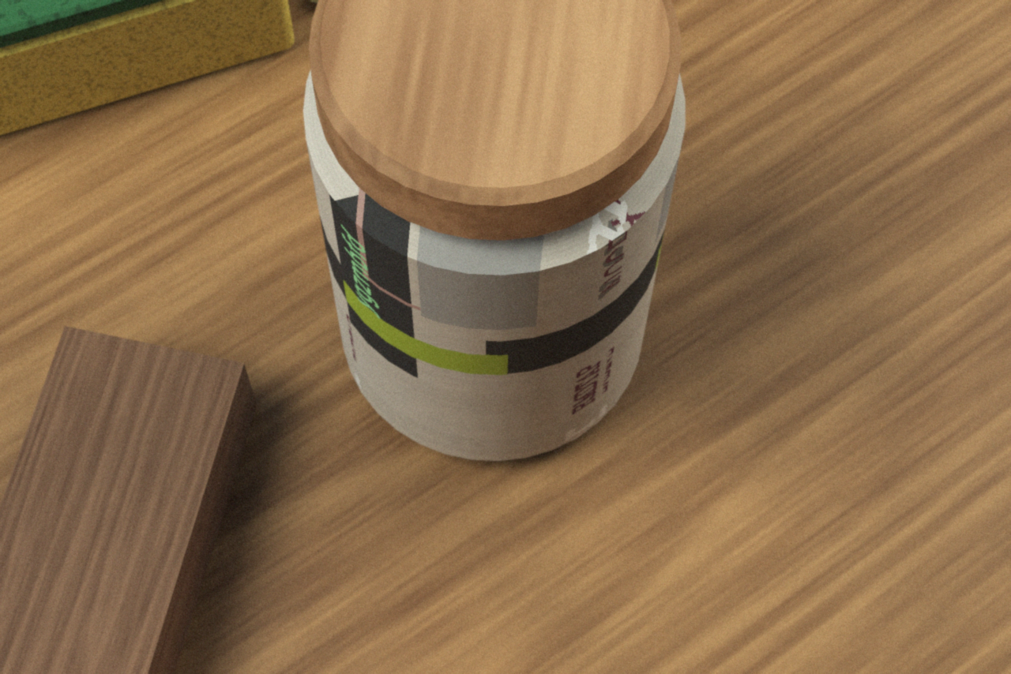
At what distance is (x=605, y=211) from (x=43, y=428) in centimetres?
12.8

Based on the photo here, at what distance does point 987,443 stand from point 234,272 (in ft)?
0.538

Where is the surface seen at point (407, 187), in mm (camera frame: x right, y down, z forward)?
(-15, -23, 261)

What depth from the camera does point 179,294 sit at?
372mm

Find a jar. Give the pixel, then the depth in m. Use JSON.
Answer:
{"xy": [494, 206], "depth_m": 0.260}

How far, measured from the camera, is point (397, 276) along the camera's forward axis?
285 mm

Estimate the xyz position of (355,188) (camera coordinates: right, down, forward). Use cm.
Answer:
(-2.4, -2.4, 27.7)

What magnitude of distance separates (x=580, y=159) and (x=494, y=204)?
15mm

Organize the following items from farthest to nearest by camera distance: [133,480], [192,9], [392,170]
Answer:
1. [192,9]
2. [133,480]
3. [392,170]

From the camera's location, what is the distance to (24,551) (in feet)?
1.068

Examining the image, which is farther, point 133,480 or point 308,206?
point 308,206

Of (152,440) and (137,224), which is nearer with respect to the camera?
(152,440)

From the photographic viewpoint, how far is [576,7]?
272 millimetres

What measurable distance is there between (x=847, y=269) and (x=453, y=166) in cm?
14.3

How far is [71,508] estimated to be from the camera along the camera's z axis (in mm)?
329

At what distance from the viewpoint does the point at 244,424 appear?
1.161 ft

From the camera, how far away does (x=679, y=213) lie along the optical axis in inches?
15.04

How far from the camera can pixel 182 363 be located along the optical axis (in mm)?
342
